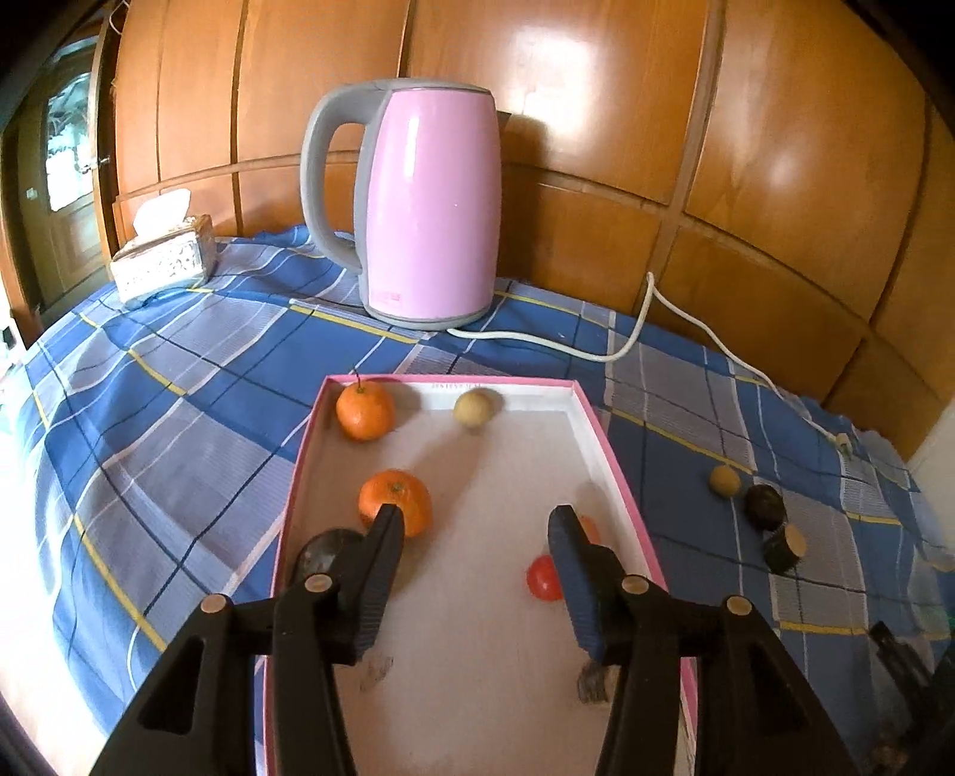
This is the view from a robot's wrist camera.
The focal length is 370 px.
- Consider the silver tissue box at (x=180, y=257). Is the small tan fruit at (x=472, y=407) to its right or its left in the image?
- right
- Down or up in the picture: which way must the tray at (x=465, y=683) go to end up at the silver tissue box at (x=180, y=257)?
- up
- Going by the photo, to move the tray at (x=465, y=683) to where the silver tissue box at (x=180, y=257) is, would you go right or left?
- left
